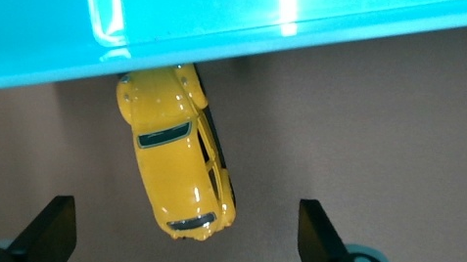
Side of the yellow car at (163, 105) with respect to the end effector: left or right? left
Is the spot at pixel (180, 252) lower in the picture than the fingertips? yes
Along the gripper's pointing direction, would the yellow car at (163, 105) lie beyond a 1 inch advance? yes
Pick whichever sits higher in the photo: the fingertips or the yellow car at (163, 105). the yellow car at (163, 105)
